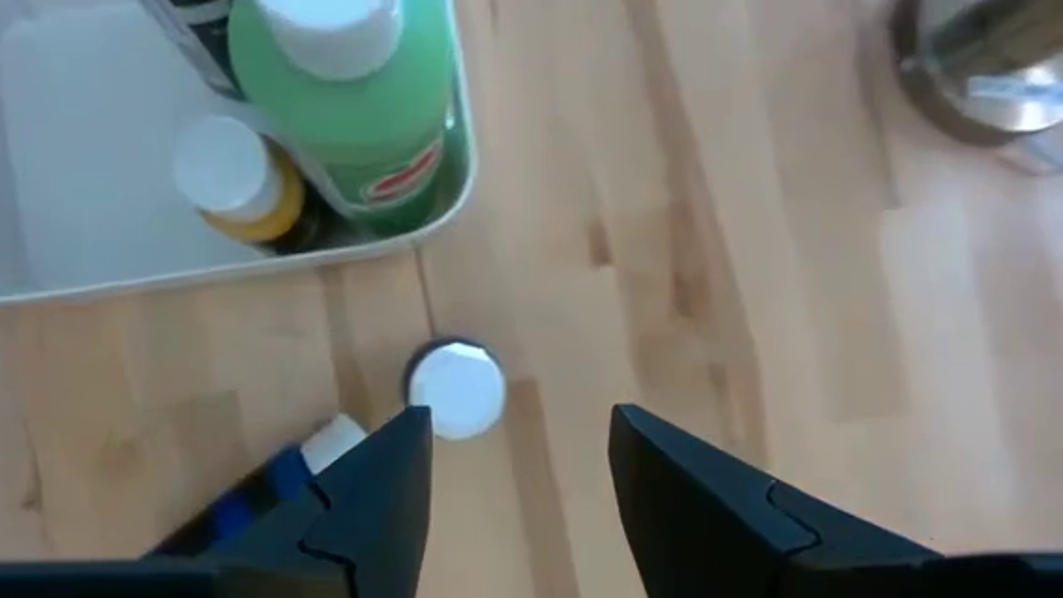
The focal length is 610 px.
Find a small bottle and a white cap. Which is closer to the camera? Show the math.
Small bottle: at (237, 175), depth ≈ 16.6 cm
White cap: at (336, 36), depth ≈ 10.8 cm
Depths: 10.8 < 16.6
Closer: white cap
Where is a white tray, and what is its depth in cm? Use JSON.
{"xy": [53, 92], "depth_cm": 25.8}
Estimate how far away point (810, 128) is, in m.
0.29
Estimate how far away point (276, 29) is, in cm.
11.1
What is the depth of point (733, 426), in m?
0.28
